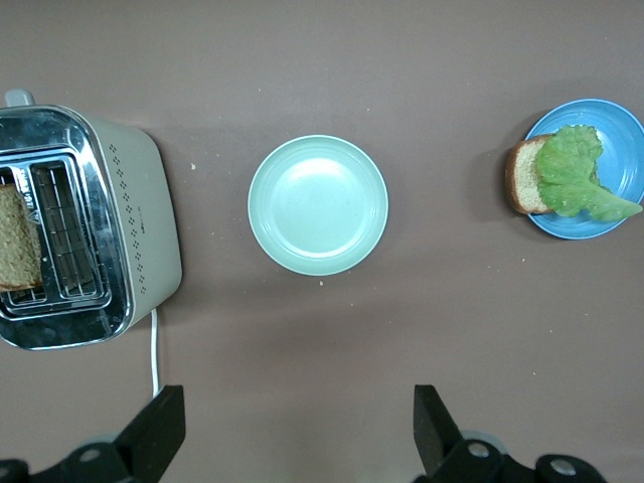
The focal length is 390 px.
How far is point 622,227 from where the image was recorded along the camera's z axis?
595mm

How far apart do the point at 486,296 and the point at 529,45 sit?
1.213ft

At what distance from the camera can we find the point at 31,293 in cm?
40.3

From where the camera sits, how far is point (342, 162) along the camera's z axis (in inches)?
21.90

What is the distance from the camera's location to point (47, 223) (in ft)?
1.30

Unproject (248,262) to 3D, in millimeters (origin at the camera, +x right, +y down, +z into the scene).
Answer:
(-116, 25, 587)

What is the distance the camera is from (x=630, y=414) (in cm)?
64.6

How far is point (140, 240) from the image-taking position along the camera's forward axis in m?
0.44

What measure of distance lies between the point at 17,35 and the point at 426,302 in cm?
68.9

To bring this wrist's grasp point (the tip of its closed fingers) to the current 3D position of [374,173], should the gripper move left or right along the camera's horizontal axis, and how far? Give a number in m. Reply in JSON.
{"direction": "right", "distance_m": 0.080}

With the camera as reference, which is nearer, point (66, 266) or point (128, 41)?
point (66, 266)

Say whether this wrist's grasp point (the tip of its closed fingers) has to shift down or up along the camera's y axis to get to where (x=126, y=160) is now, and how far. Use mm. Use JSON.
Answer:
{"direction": "up", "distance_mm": 158}

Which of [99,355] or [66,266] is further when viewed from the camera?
[99,355]

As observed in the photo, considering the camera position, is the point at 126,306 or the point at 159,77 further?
the point at 159,77

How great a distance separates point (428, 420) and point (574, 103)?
0.58 metres

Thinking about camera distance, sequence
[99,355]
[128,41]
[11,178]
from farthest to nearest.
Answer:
[99,355] → [128,41] → [11,178]

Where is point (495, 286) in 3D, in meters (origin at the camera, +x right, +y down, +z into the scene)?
(0.265, 0.063, 0.604)

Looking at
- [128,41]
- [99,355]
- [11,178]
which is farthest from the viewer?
[99,355]

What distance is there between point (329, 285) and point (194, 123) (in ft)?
1.01

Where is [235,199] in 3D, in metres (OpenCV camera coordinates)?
(-0.131, -0.067, 0.572)

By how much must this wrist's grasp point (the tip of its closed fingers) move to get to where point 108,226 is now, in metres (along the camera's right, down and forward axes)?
(-0.210, -0.081, 0.230)

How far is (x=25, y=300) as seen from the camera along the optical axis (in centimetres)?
40.2

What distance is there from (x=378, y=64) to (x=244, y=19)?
196 mm

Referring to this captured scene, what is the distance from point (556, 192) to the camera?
0.53m

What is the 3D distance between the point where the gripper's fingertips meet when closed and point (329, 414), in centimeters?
51.4

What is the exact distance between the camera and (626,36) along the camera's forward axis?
0.55 m

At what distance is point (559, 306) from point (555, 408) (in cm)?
17.6
